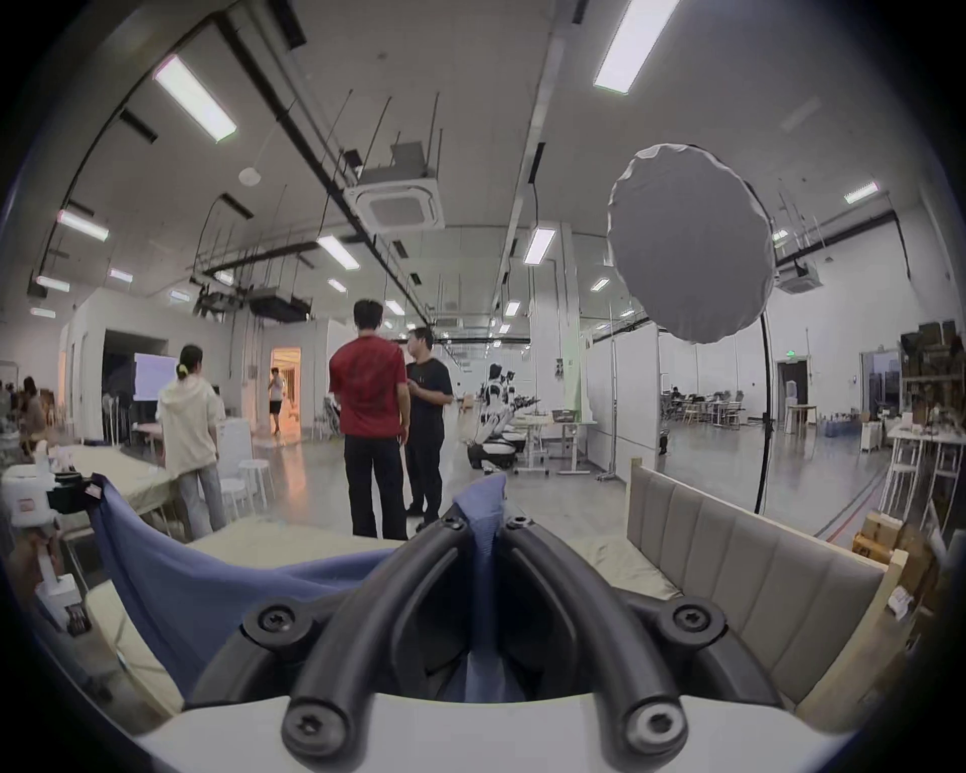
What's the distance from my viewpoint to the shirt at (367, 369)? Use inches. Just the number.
61.2
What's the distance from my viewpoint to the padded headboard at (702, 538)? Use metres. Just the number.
0.615
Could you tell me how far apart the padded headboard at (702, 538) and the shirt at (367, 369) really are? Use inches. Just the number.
67.6
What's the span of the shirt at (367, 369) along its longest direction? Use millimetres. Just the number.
601
